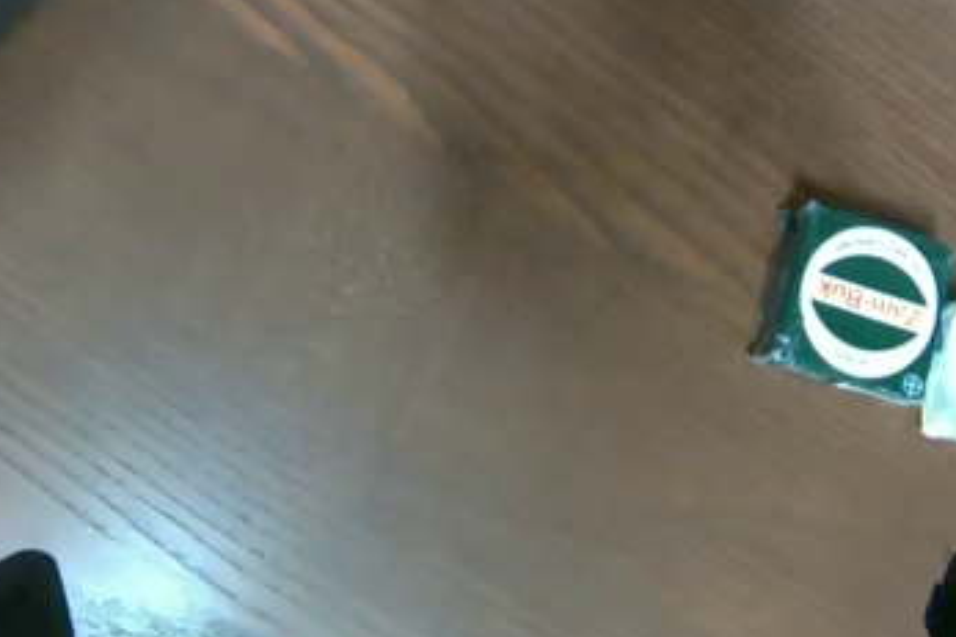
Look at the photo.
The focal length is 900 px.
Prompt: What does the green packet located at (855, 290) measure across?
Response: Around 6.5 centimetres across.

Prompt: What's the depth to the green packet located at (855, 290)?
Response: 33.0 centimetres, roughly.

